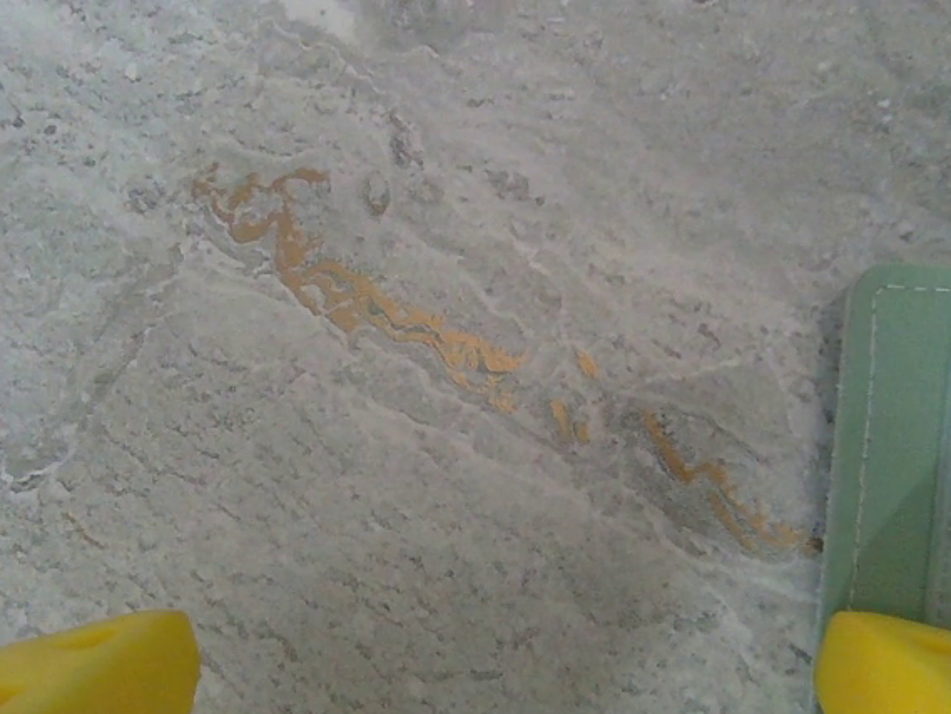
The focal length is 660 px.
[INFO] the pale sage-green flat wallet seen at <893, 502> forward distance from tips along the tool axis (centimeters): 1.1
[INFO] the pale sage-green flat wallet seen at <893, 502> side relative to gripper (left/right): right
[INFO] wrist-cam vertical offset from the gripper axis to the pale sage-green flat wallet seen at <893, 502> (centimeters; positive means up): +1.8
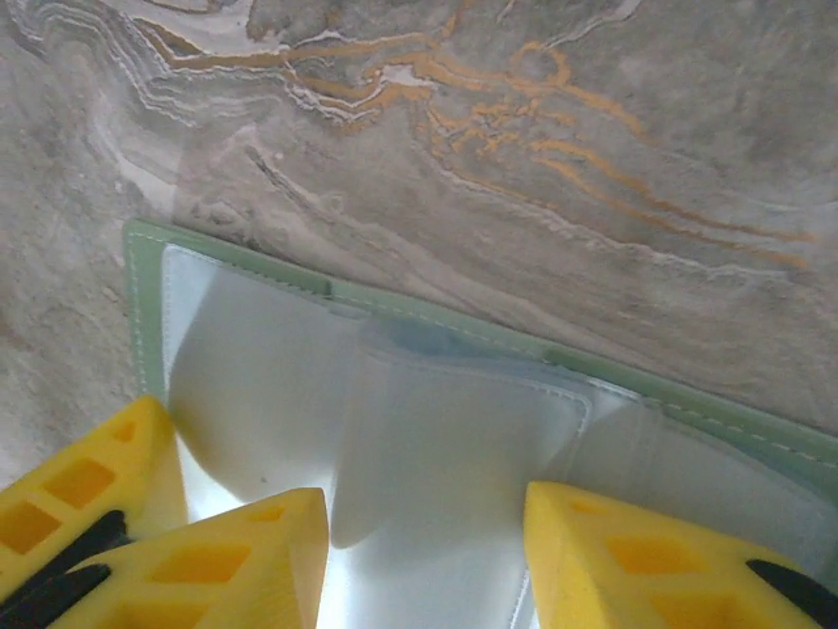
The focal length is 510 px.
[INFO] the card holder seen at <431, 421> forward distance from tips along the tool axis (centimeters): 1.4
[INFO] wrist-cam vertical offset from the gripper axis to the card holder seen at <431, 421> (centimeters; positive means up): +0.9
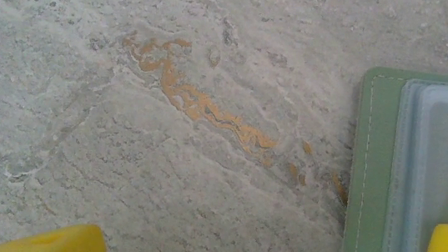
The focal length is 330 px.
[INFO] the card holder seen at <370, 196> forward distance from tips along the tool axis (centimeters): 1.6
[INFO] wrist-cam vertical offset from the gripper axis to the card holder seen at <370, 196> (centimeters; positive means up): +0.4
